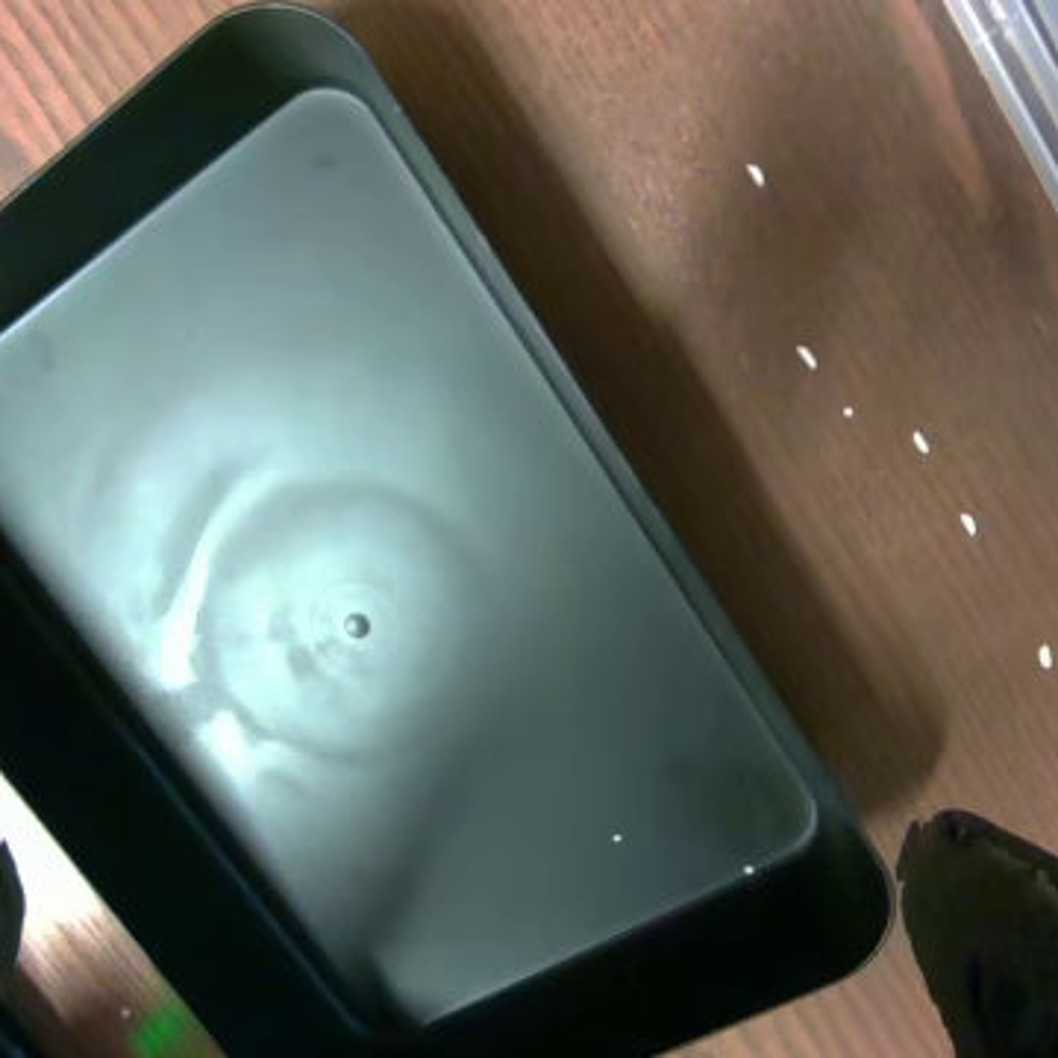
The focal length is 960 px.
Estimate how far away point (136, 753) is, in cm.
29.4
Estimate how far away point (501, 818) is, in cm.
28.4
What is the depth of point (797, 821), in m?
0.271
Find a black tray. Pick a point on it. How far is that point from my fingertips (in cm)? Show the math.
Where the fingertips would meet: pixel (441, 869), depth ≈ 9.5 cm
Black tray: pixel (213, 486), depth ≈ 27.0 cm
Ahead = object depth - fingertip depth = 27.0 - 9.5 = 17.5 cm
Right of the fingertips ≈ -6.6 cm
Down from the fingertips ≈ -4.6 cm
Straight-line distance = √(ahead² + right² + down²) = √(17.5² + (-6.6)² + (-4.6)²) = 19.3 cm
